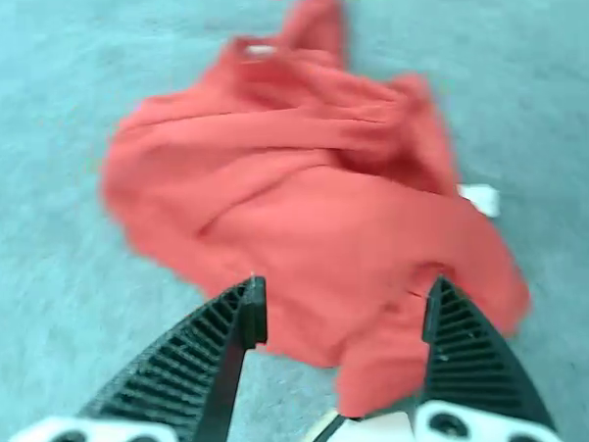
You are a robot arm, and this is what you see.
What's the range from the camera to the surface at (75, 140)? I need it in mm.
approx. 291 mm
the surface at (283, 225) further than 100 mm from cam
yes
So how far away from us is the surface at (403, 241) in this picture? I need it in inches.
approx. 8.2 in
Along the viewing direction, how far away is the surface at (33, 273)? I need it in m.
approx. 0.297 m
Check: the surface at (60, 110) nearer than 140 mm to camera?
no
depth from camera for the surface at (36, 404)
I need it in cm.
approx. 29.8 cm
